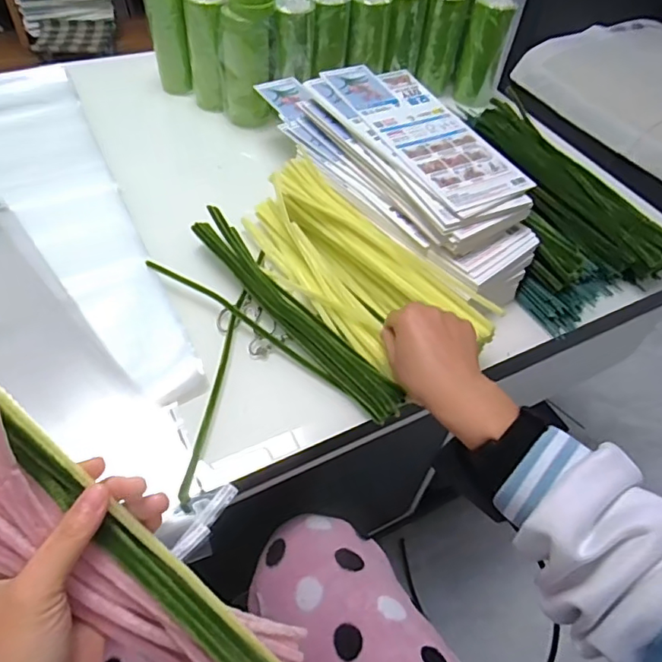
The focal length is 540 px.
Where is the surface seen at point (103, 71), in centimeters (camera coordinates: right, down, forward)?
(-35.3, -40.4, 83.1)

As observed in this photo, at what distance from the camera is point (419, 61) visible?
2.820 feet

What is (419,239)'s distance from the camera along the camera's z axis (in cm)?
55.8

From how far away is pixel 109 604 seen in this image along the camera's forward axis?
281 millimetres

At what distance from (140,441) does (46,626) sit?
216 millimetres

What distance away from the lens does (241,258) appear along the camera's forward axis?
567 millimetres

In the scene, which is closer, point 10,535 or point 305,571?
point 10,535

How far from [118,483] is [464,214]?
398 millimetres

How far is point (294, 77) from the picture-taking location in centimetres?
74.8

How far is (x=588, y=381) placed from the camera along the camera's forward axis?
1.209 metres

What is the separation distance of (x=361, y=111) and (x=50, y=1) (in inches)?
72.27

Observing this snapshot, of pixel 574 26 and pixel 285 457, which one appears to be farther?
pixel 574 26

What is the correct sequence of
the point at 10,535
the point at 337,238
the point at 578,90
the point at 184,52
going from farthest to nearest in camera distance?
the point at 578,90 > the point at 184,52 > the point at 337,238 > the point at 10,535

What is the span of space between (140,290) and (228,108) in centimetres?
37.5

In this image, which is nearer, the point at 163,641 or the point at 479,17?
the point at 163,641

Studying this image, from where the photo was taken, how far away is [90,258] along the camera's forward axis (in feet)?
1.875

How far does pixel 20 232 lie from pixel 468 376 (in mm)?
497

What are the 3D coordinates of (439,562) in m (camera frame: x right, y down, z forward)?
(0.187, 0.397, 0.929)

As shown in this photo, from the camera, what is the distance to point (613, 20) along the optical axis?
1608mm

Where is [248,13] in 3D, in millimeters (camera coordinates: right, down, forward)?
(-104, -403, 676)

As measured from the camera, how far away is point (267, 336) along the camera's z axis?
0.530 m

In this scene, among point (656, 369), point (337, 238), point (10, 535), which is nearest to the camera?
point (10, 535)

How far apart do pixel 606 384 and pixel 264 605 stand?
100.3 cm
